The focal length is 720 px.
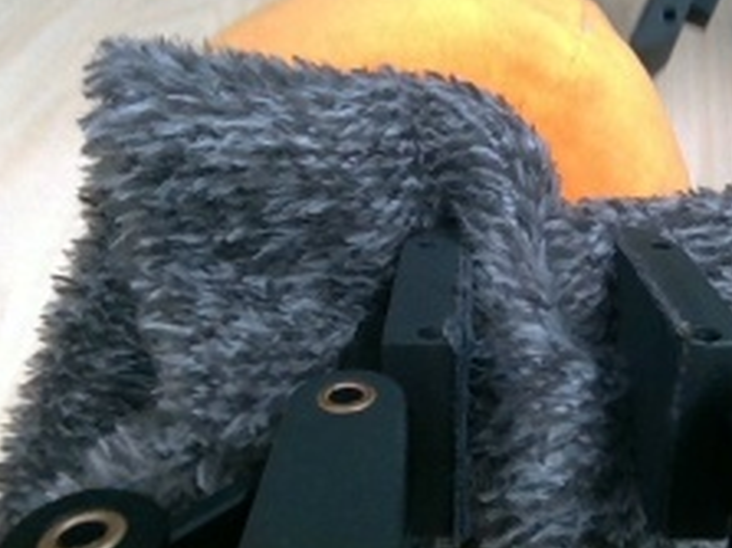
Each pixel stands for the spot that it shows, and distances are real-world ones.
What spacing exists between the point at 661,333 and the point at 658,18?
0.093 m

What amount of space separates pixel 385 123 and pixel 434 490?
0.045 meters

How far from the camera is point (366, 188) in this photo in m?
0.089

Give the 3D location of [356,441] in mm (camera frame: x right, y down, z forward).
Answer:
(-1, 15, 65)

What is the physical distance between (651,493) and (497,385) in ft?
0.070

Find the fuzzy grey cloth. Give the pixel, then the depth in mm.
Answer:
(320,218), 89 mm

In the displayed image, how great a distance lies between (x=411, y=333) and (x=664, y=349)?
0.027m

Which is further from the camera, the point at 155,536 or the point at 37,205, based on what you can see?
the point at 37,205

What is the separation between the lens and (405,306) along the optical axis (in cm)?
7.8

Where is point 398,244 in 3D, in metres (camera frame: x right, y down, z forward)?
(0.005, -0.004, 0.093)

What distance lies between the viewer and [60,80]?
253mm

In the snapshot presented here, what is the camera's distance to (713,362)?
0.223 feet

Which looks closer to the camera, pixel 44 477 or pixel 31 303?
pixel 44 477

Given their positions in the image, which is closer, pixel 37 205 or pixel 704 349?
pixel 704 349

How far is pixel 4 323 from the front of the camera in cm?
19.9

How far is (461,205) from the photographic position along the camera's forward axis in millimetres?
91

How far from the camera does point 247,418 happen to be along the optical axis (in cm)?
9.1

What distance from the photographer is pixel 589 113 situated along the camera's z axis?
12.9 cm
